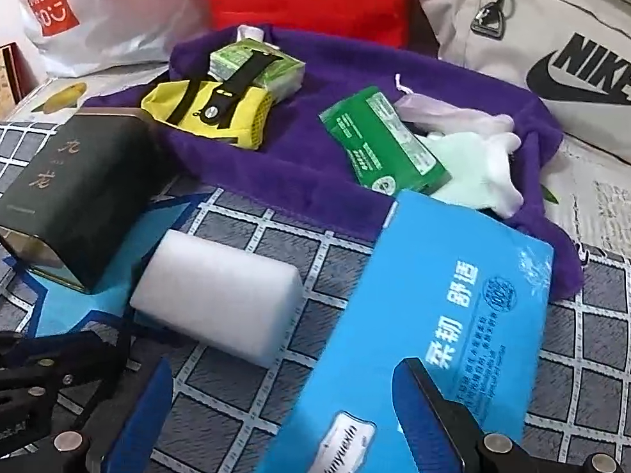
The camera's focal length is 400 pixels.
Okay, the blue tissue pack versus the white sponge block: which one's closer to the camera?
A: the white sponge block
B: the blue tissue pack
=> B: the blue tissue pack
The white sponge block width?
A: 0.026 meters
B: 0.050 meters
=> B: 0.050 meters
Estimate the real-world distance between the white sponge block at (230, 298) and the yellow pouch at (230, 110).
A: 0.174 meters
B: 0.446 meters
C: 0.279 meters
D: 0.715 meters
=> A: 0.174 meters
